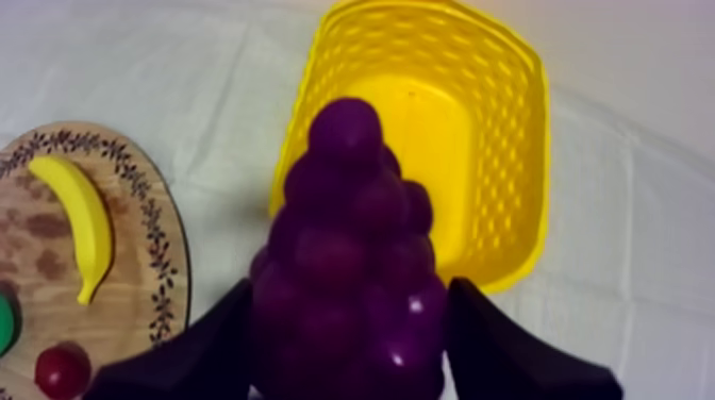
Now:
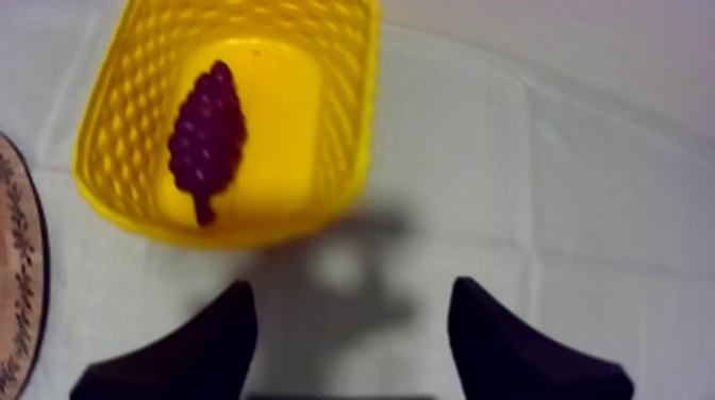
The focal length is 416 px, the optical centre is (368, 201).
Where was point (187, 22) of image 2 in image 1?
[351, 57]
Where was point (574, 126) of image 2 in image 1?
[669, 185]
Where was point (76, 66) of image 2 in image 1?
[216, 81]
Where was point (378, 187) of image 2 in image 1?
hidden
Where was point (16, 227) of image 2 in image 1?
[154, 245]
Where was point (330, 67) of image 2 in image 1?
[482, 119]
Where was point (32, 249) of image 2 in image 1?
[174, 271]
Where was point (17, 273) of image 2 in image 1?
[154, 294]
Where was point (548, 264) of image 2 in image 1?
[639, 310]
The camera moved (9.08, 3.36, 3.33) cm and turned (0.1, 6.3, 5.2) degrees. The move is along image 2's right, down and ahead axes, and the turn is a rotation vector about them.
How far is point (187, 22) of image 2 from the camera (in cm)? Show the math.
Match in image 1: (351, 57)
Lens distortion: too large to triangulate
Estimated depth ≈ 30.5 cm
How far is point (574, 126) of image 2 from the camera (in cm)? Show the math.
Match in image 1: (669, 185)
Lens distortion: too large to triangulate
Estimated depth ≈ 41.7 cm
